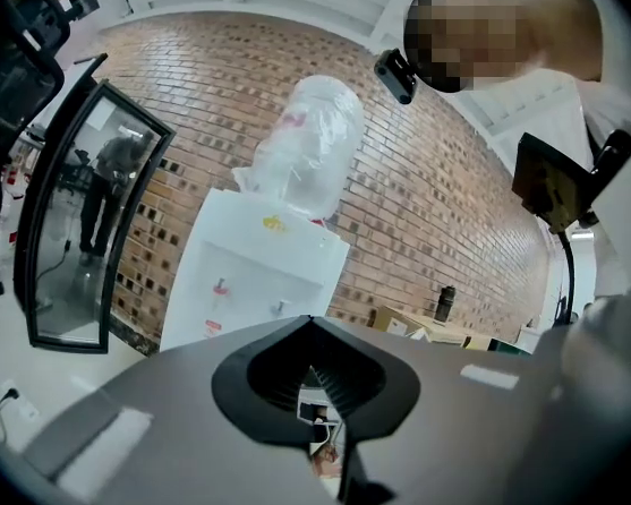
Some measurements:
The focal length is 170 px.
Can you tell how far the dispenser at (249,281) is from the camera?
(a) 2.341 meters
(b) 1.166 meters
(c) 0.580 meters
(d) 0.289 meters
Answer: (d) 0.289 meters
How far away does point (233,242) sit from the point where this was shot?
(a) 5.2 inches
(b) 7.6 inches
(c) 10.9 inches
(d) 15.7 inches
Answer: (c) 10.9 inches
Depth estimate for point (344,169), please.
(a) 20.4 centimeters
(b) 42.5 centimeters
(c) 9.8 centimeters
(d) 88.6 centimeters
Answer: (b) 42.5 centimeters
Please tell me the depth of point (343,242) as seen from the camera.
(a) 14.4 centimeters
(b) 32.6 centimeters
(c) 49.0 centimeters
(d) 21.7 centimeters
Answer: (b) 32.6 centimeters
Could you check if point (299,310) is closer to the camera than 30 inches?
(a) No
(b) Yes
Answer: (b) Yes
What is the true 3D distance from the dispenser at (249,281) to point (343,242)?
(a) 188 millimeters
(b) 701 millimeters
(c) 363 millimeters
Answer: (a) 188 millimeters
